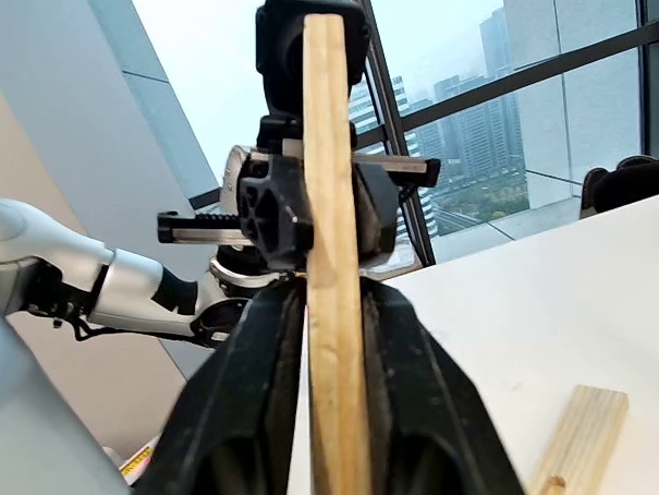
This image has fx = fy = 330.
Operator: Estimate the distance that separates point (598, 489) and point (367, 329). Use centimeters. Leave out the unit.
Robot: 27.6
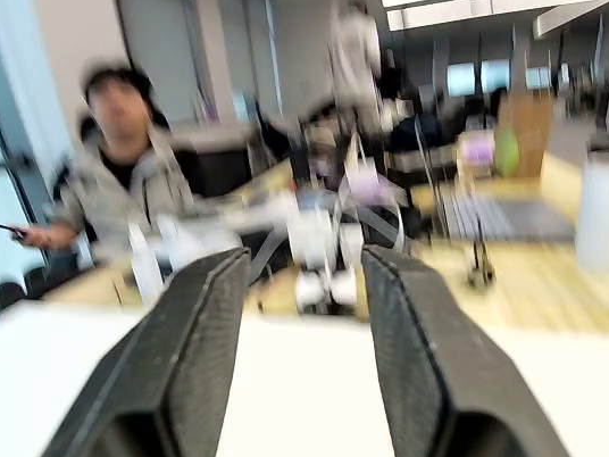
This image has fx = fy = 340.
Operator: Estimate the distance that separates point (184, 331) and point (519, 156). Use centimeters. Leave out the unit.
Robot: 124.6
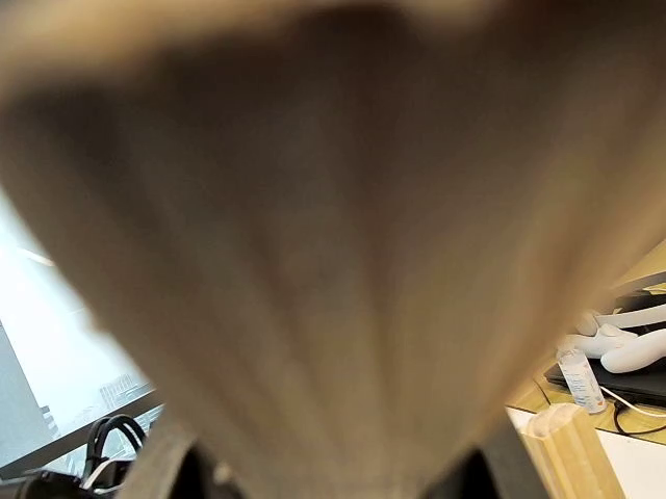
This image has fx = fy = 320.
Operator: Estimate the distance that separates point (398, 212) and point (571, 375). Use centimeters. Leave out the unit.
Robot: 59.2
